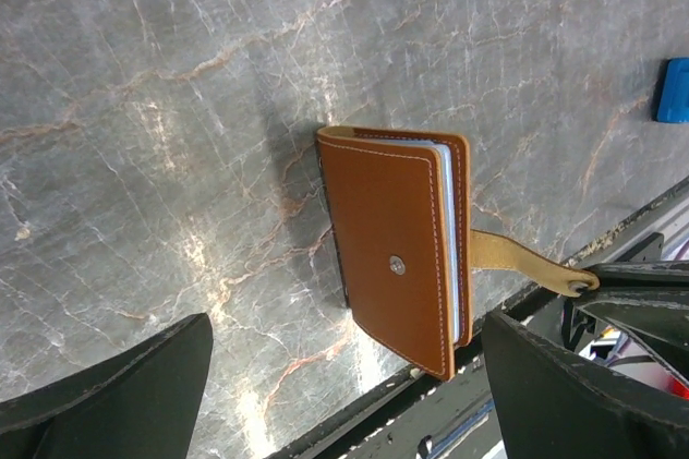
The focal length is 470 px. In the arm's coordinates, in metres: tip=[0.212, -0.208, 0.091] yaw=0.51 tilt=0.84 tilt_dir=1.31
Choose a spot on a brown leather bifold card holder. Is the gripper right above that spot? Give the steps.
Brown leather bifold card holder: at (394, 171)
Going straight down, the gripper lands at: (231, 257)
Error right in the image ≈ 0.044 m
Error up in the image ≈ 0.041 m
Image right, in the arm's axes = (cos(yaw), sin(yaw)) = (cos(0.51), sin(0.51)) = (0.873, 0.488)
Image up, in the arm's axes = (-sin(yaw), cos(yaw)) = (-0.488, 0.873)
Move = error right × image right + error up × image up = 0.044 × (0.873, 0.488) + 0.041 × (-0.488, 0.873) = (0.018, 0.057) m
Target = tip + move = (0.212, -0.208) + (0.018, 0.057) = (0.230, -0.151) m
Length of the move = √(0.018² + 0.057²) = 0.060 m
Lined up (within 0.02 m)? 0.060 ≥ 0.02, so no
